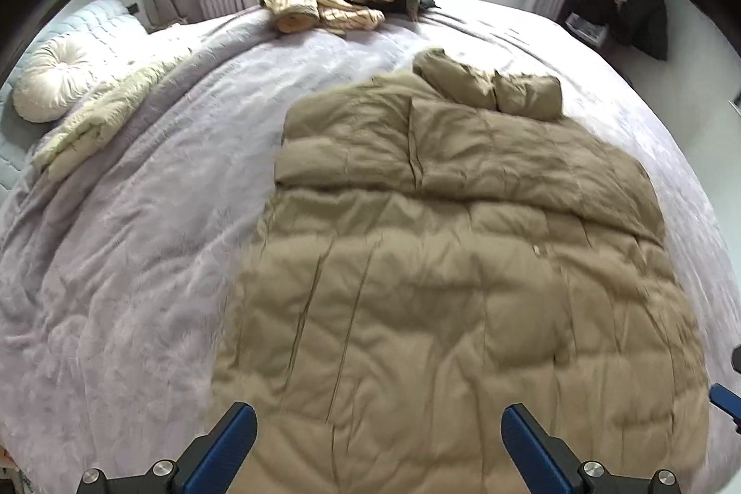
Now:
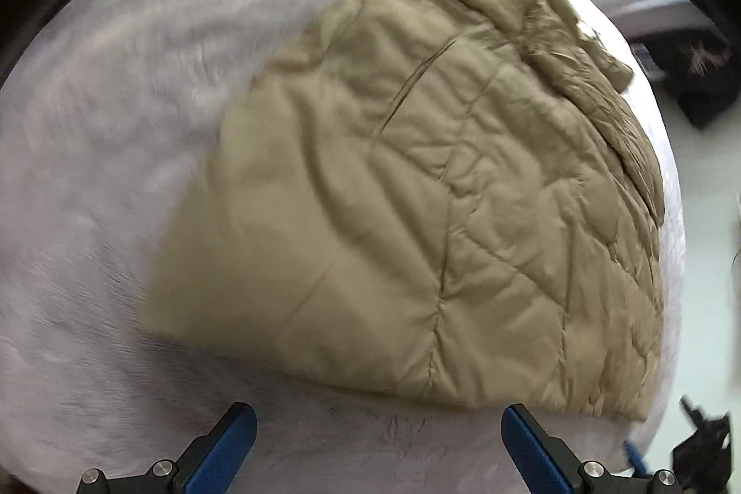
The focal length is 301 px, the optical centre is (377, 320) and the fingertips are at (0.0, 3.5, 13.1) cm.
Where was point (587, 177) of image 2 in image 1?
[495, 314]
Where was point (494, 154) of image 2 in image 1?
[373, 371]
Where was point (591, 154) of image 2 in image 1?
[498, 278]
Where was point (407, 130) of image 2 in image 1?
[298, 395]
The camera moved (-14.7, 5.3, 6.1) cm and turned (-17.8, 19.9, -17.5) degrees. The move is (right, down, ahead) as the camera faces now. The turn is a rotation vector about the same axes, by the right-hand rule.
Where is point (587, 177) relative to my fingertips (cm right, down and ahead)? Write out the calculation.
In image 1: (495, 314)
Lens distortion: too large to triangulate
Depth ~ 18.1 cm
Right of the camera ~ 17.2 cm
Down from the camera ~ -11.7 cm
From the fingertips = (right, down, depth) - fingertips = (17.2, -11.7, 18.1) - (0.0, 3.5, 13.1) = (17.2, -15.2, 5.0) cm
Would the fingertips close on that exact spot? no
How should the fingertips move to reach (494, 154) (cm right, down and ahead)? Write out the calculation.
In image 1: (373, 371)
Lens distortion: too large to triangulate
Depth ~ 14.5 cm
Right of the camera ~ 6.7 cm
Down from the camera ~ -9.6 cm
From the fingertips = (right, down, depth) - fingertips = (6.7, -9.6, 14.5) - (0.0, 3.5, 13.1) = (6.7, -13.1, 1.4) cm
Would the fingertips close on that exact spot? no
